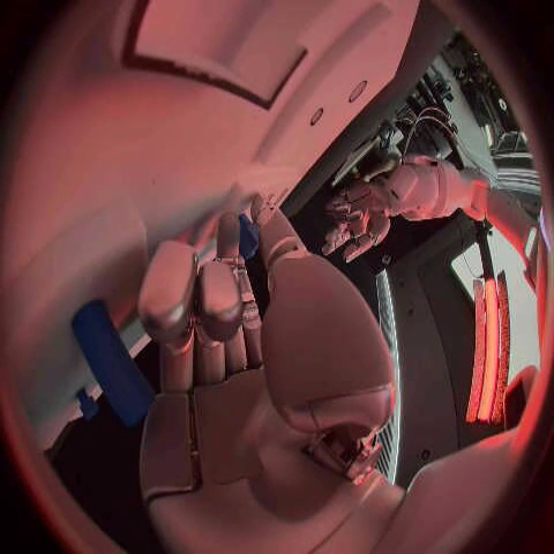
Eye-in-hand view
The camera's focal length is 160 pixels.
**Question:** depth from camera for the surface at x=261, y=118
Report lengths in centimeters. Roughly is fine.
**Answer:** roughly 6 cm

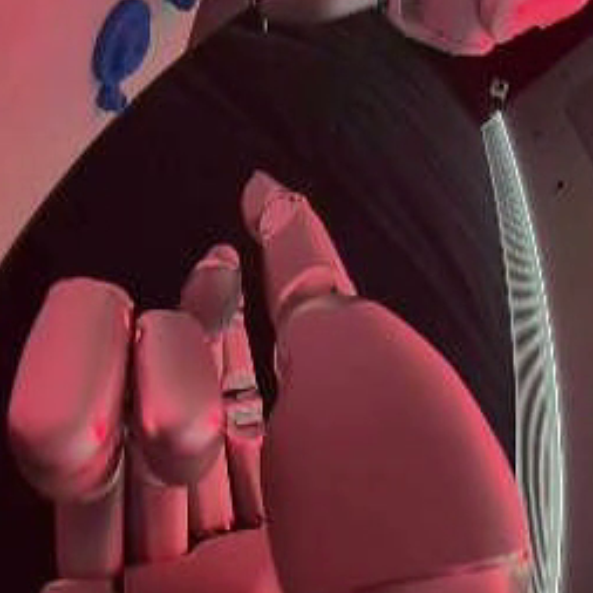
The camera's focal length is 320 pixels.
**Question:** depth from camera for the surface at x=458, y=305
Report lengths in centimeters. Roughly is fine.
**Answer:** roughly 127 cm

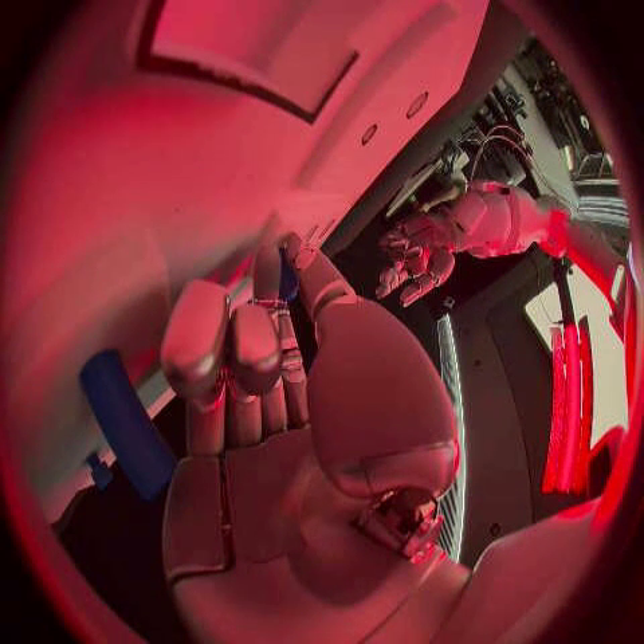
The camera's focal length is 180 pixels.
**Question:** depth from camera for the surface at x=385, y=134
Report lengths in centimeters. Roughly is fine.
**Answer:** roughly 10 cm

